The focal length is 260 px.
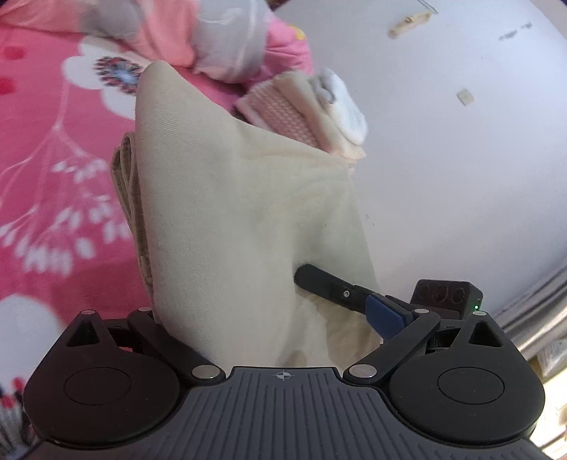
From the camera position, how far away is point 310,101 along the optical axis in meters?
0.517

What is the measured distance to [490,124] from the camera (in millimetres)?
1076

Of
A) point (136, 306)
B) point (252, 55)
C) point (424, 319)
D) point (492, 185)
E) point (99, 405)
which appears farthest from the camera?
point (492, 185)

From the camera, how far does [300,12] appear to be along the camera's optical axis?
1439 mm

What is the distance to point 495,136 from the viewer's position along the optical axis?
42.24 inches

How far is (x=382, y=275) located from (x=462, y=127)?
3.244 ft

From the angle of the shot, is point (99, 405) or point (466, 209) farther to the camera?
point (466, 209)

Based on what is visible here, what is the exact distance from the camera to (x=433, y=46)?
113.0 cm

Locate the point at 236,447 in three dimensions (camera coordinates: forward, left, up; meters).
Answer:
(0.039, 0.009, -0.042)

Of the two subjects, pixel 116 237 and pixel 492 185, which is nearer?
pixel 116 237

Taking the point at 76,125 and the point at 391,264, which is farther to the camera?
the point at 391,264

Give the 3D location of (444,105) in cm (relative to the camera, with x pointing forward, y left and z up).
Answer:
(118.3, -90.9, 72.8)

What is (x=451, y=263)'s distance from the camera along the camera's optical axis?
50.30 inches

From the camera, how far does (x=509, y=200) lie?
1084 mm

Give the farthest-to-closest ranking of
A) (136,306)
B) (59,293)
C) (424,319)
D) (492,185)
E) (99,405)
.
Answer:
(492,185)
(136,306)
(59,293)
(424,319)
(99,405)

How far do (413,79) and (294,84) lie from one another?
1.170 m

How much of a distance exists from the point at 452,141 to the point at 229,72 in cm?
123.4

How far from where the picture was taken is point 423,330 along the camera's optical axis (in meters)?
0.080

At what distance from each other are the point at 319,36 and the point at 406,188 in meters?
1.165

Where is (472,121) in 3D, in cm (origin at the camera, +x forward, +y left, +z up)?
(112.3, -106.2, 63.3)

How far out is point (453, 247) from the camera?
4.158 feet

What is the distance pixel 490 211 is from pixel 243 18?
1462 millimetres

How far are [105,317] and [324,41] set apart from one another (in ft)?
6.142
